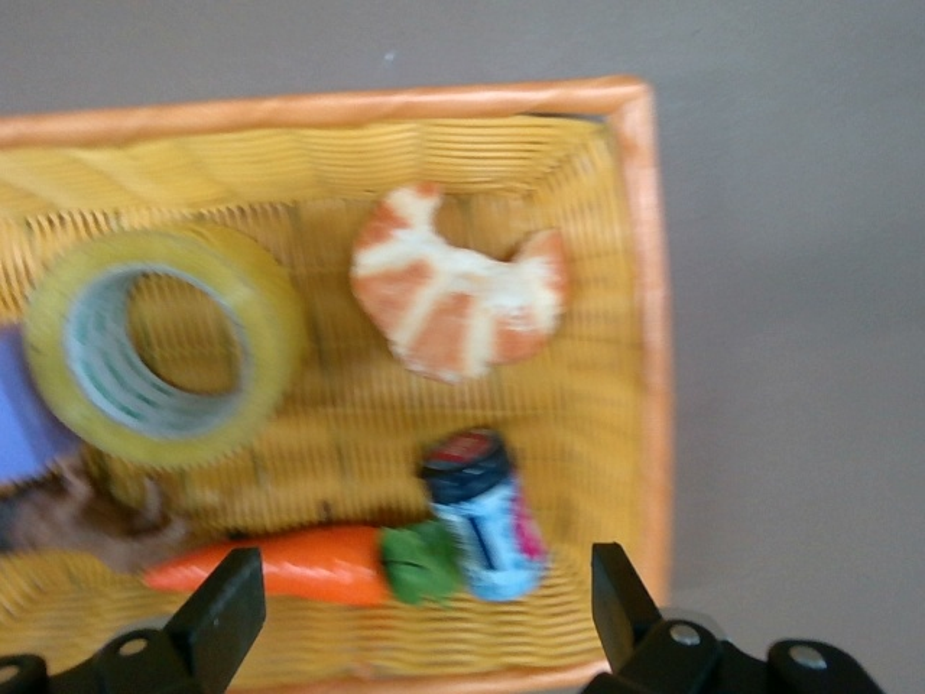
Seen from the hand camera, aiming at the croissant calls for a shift up.
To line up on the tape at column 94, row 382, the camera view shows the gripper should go up.
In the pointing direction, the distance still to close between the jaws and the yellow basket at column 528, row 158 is 9.2 cm.
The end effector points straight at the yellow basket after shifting 3.9 cm right and 13.2 cm up.
